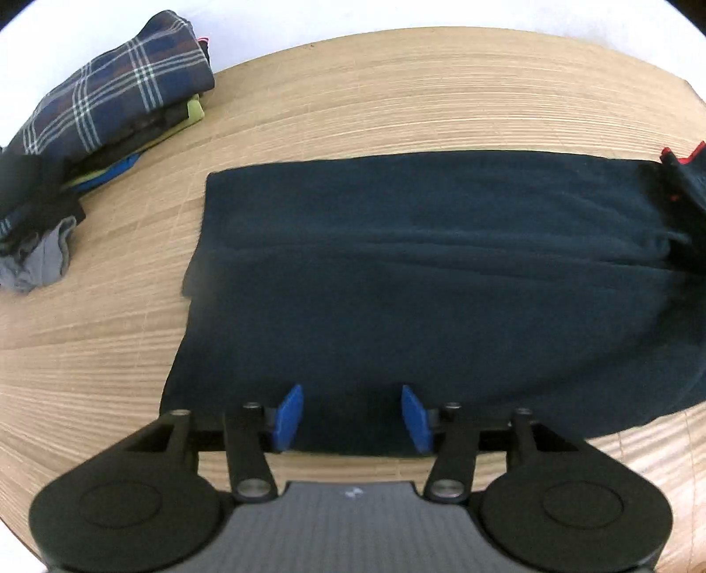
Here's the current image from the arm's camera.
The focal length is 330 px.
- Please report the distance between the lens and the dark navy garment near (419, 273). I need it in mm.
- 188 millimetres
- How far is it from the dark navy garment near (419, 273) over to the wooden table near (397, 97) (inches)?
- 9.6 inches
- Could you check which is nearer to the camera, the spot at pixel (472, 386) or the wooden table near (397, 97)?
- the spot at pixel (472, 386)
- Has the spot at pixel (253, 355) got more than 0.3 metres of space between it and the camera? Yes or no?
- no
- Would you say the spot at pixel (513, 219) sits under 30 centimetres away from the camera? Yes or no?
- yes
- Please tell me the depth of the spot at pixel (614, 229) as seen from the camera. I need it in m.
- 0.183 metres
